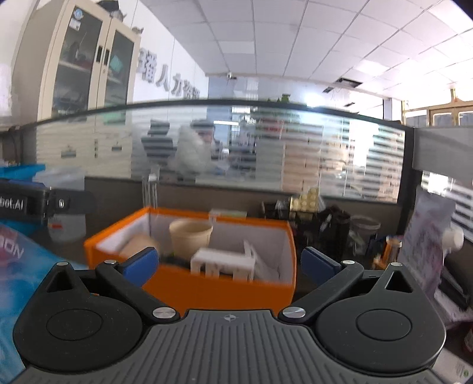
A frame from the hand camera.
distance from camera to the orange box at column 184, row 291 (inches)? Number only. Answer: 8.9
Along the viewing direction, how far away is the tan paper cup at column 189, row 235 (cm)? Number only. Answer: 34.0
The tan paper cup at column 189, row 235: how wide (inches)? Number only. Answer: 2.5
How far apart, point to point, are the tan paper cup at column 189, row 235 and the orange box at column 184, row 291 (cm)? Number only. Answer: 12.4
